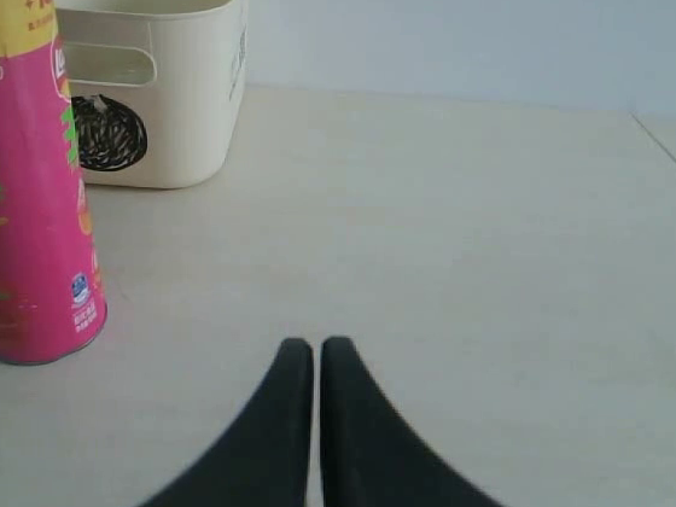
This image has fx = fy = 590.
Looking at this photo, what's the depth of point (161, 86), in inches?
Close to 15.9 in.
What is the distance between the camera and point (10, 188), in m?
Roughly 0.260 m from the viewpoint.
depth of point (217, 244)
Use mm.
Around 426 mm.
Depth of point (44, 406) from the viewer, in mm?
312 mm or so.
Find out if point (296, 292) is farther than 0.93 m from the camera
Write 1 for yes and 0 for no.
0
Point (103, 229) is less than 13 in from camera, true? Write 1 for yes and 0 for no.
0
